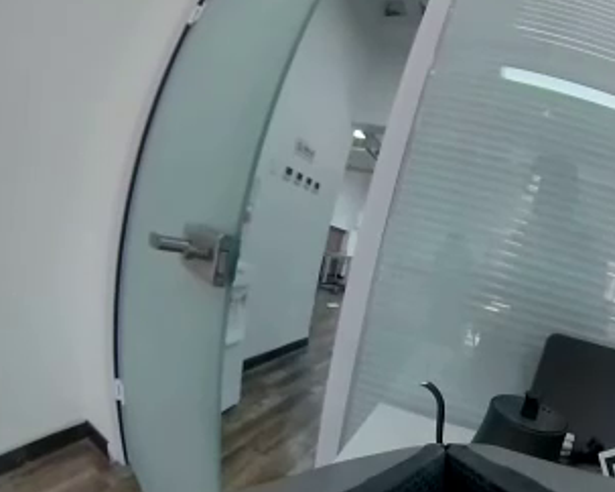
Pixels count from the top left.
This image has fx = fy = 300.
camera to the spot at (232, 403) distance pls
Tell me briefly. That's 190.4 centimetres.
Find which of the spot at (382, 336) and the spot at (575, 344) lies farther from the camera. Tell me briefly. Looks like the spot at (382, 336).
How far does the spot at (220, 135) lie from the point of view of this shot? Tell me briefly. The camera is 56.7 centimetres from the spot at (220, 135).
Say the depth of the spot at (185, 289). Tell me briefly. About 54.6 centimetres.
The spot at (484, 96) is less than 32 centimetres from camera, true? No
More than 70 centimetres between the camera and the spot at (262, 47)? No
